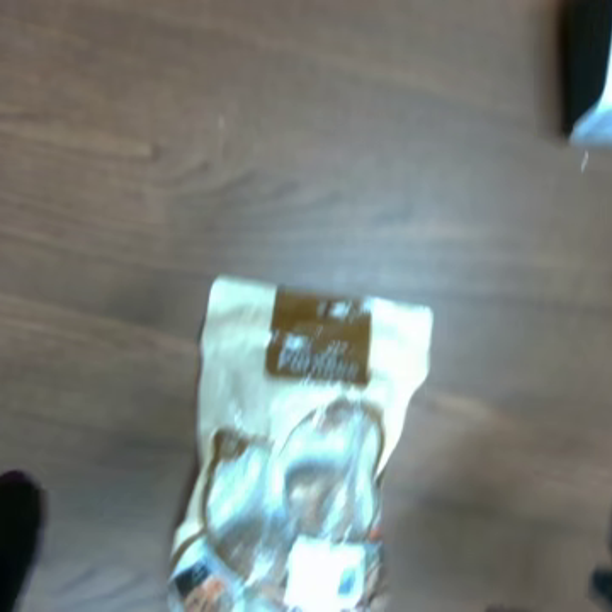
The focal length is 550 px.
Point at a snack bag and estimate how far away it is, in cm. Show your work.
Location: (313, 357)
Opposite edges: (199, 443), (382, 469)
Span in the image = sqrt((382 - 199)^2 + (469 - 443)^2) = 185 px
True span ≈ 12.8 cm
Depth = focal length * true span / span in the image = 550 * 12.8 / 185 = 38.1 cm
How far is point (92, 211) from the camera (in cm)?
36.9
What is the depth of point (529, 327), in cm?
41.1
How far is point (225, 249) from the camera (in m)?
0.381
